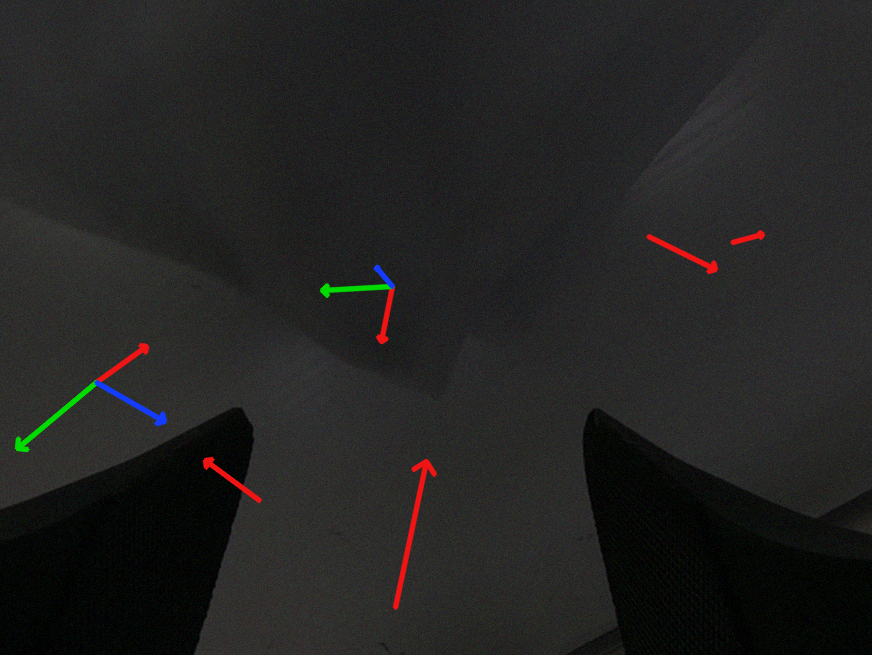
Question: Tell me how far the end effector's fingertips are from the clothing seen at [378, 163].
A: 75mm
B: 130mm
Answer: A

